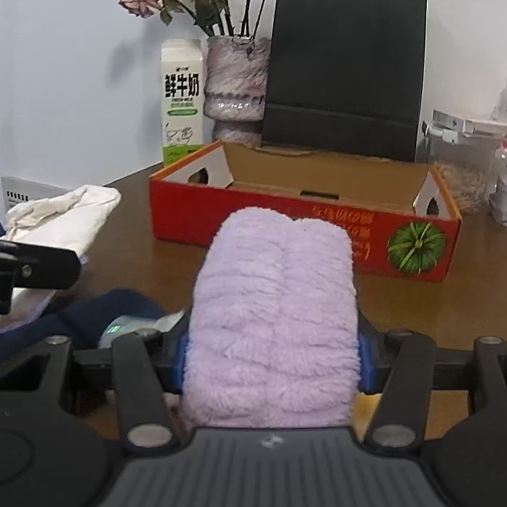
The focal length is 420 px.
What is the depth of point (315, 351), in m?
0.097
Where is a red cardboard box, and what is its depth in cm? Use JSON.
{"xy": [394, 218], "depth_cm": 38.7}
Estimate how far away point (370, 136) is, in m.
0.630
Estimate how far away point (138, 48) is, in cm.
85.8
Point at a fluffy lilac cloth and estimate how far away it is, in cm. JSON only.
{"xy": [273, 344], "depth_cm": 9.9}
